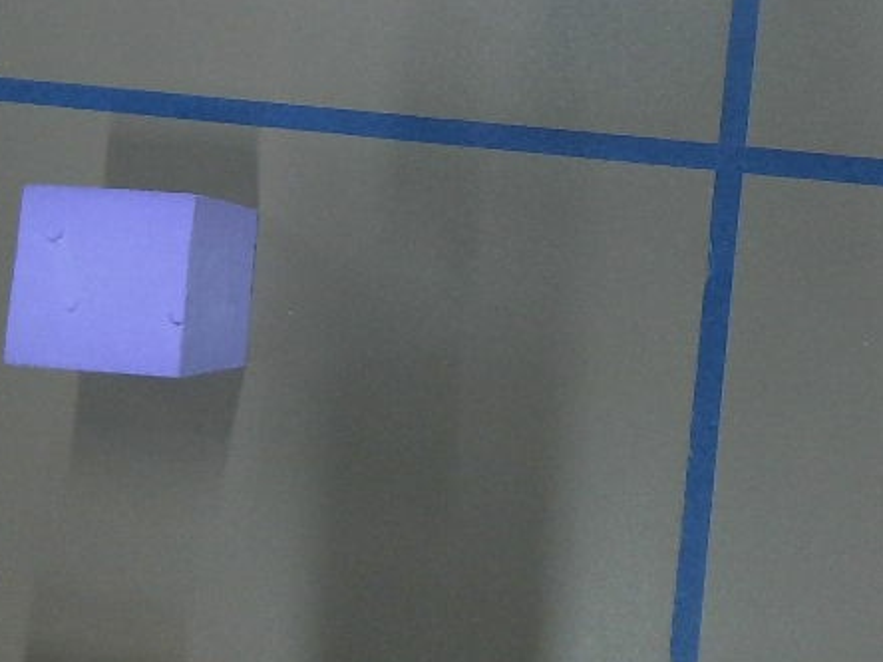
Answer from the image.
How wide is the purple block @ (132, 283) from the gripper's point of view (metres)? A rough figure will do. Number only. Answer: 0.08
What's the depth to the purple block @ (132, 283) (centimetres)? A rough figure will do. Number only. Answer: 30
